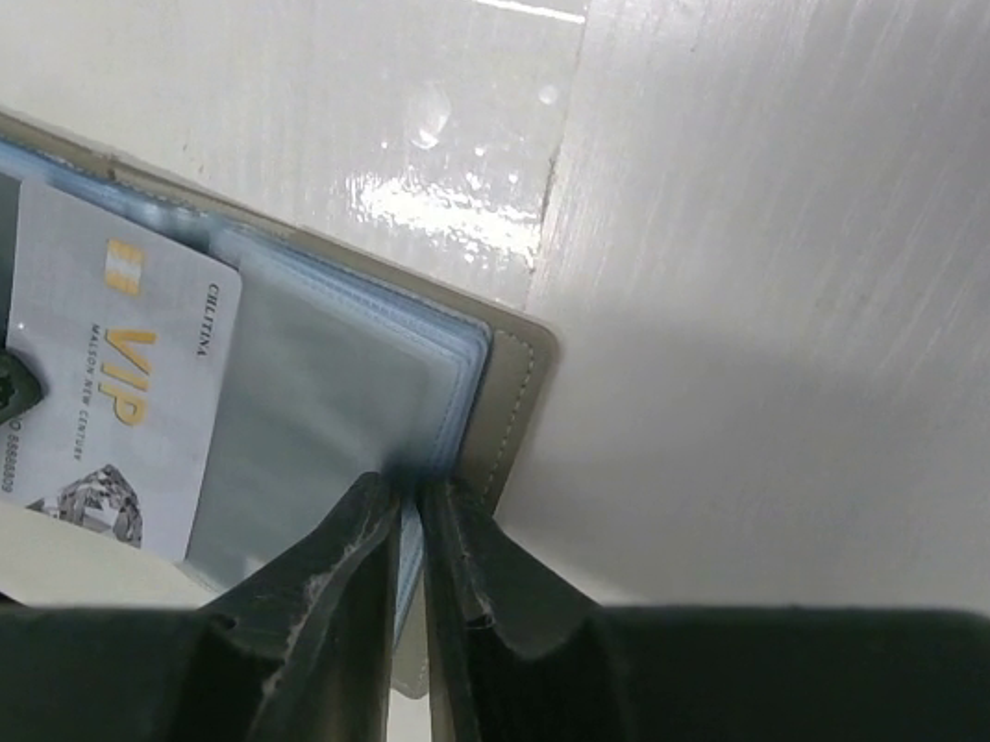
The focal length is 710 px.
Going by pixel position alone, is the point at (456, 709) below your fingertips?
Yes.
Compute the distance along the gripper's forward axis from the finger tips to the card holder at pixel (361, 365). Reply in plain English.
Along the gripper's pointing direction, the card holder at pixel (361, 365) lies ahead of the fingertips by 16 mm.
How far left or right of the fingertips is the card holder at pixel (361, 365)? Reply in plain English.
To line the gripper up with the card holder at pixel (361, 365), it needs to move 12 mm left.
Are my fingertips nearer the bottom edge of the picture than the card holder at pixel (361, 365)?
Yes.
